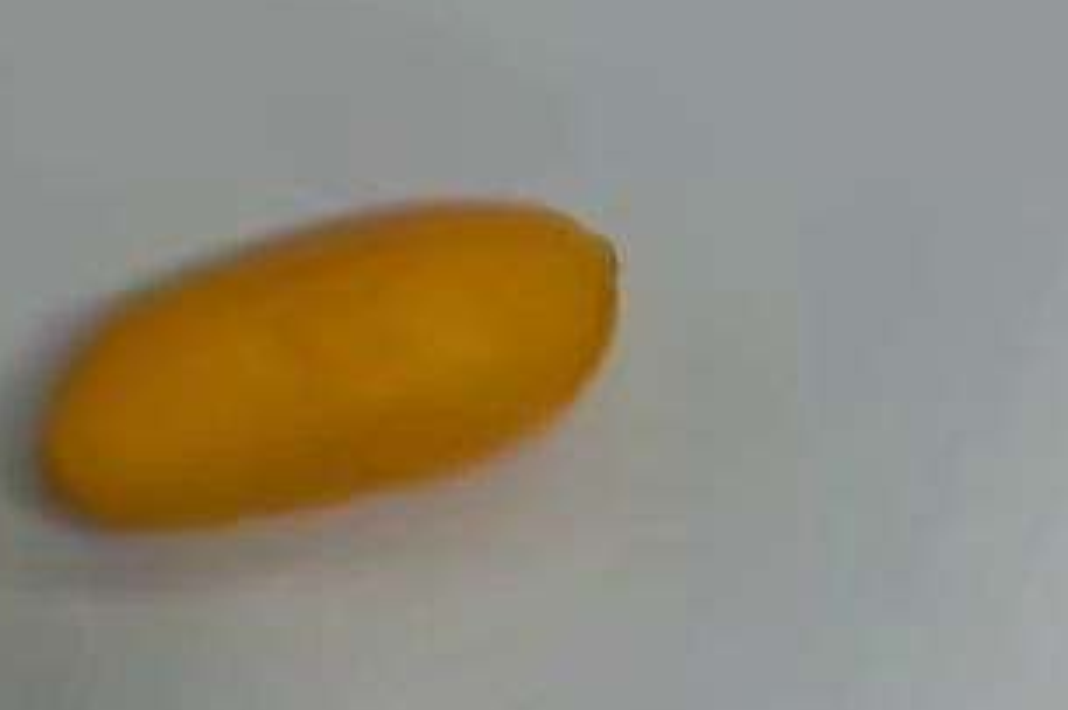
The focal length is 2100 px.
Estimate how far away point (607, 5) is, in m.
0.48
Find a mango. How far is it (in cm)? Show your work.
Position in the image: (327, 358)
Edge pixels: (34, 436), (618, 290)
Span in pixels = √((618 − 34)² + (436 − 290)²) = 602 px
True span ≈ 11.1 cm
Distance from the camera = focal length × true span / span in pixels = 2100 × 11.1 / 602 = 38.7 cm
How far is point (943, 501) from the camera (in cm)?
43.5
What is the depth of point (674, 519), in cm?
42.4
